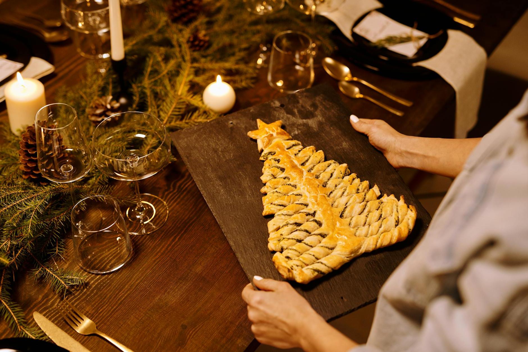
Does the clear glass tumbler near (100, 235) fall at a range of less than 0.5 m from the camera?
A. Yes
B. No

B

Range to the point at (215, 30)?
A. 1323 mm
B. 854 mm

A

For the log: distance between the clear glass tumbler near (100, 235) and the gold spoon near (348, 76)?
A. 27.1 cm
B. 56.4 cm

B

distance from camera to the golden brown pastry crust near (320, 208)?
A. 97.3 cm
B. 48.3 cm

A

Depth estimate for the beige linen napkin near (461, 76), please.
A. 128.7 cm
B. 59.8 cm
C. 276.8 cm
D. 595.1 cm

A

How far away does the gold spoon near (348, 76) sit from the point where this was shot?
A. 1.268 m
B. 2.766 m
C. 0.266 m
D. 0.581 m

A

